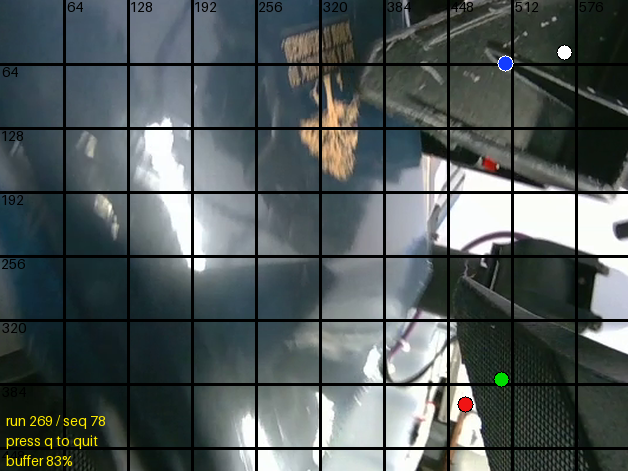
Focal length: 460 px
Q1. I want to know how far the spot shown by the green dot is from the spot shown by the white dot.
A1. 92 millimeters

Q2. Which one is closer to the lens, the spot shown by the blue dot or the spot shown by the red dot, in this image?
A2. the spot shown by the blue dot

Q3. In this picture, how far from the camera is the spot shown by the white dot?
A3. 129 millimeters

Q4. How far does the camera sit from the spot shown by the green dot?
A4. 110 millimeters

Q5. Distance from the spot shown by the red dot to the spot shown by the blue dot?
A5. 1350 millimeters

